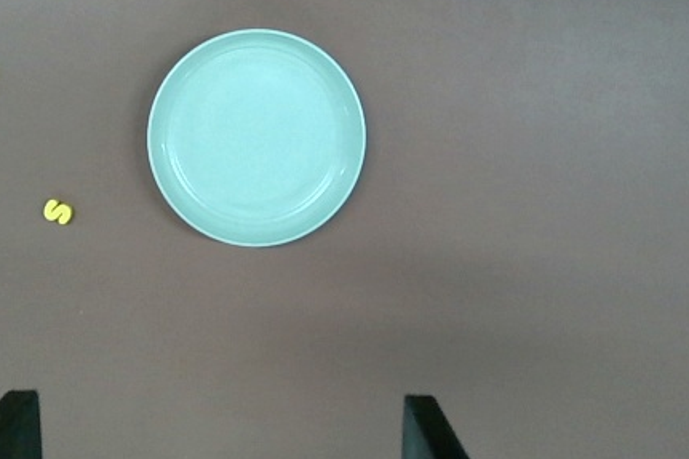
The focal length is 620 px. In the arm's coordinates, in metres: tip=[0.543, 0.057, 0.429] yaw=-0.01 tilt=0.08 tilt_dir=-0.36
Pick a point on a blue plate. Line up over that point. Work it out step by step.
Blue plate: at (258, 131)
Going straight down, the gripper lands at: (218, 182)
Gap right in the image ~ 0.039 m
Gap up in the image ~ 0.046 m
Image right, in the arm's axes = (cos(yaw), sin(yaw)) = (cos(-0.01), sin(-0.01)) = (1.000, -0.010)
Image up, in the arm's axes = (-sin(yaw), cos(yaw)) = (0.010, 1.000)
Move = gap right * image right + gap up * image up = 0.039 * (1.000, -0.010) + 0.046 * (0.010, 1.000) = (0.039, 0.046) m
Target = tip + move = (0.543, 0.057) + (0.039, 0.046) = (0.582, 0.103) m
Length of the move = sqrt(0.039**2 + 0.046**2) = 0.060 m
Lined up before the move (within 0.02 m)? 0.060 >= 0.02, so no
